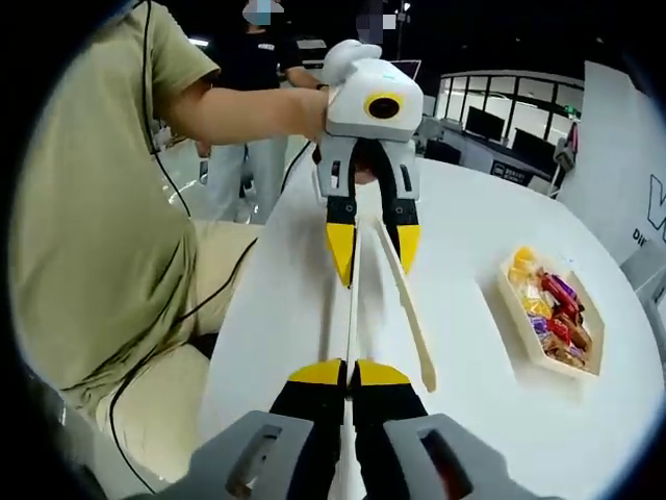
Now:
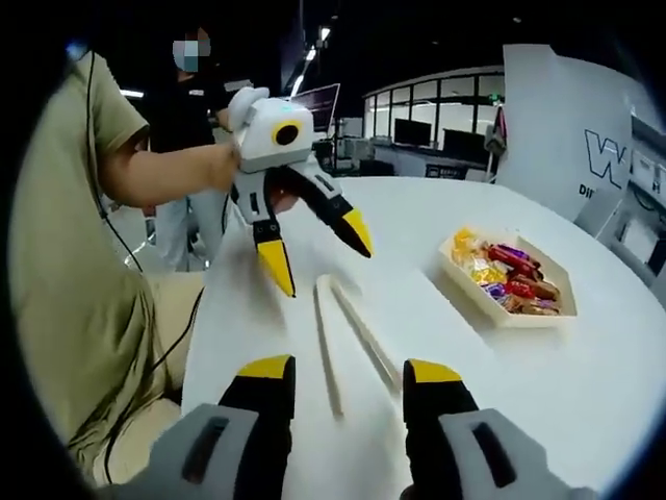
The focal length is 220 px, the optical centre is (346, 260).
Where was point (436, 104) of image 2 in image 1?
[512, 101]
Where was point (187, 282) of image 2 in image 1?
[235, 234]
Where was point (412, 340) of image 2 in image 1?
[451, 356]
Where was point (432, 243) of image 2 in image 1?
[490, 253]
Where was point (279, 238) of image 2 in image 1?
[352, 222]
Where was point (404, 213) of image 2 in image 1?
[469, 210]
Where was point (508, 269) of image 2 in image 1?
[555, 303]
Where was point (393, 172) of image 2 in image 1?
[459, 160]
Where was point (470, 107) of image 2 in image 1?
[545, 113]
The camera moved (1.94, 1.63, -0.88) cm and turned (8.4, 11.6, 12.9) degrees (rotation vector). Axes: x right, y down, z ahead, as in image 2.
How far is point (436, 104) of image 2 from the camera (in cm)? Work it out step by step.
Same point in image 1: (512, 101)
Lens distortion: too large to triangulate
Depth ≈ 312.3 cm
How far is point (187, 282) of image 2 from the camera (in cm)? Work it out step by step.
Same point in image 1: (235, 234)
Lens distortion: too large to triangulate
Depth ≈ 31.6 cm
